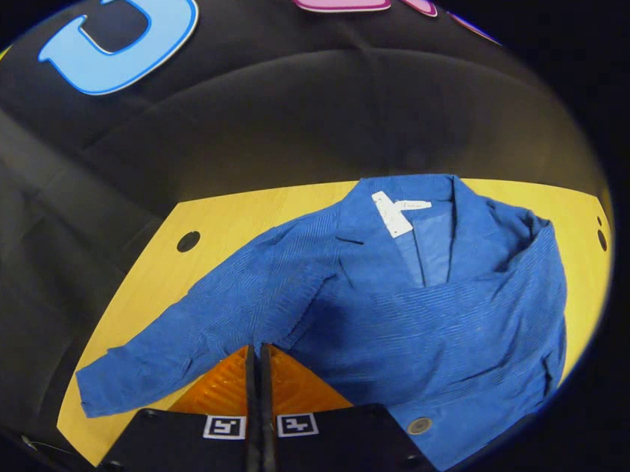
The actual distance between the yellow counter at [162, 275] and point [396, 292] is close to 37 centimetres.
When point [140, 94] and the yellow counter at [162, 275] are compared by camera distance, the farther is the yellow counter at [162, 275].
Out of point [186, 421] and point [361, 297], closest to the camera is point [186, 421].
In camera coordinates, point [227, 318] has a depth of 25 centimetres.
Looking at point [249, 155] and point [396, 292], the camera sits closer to point [396, 292].
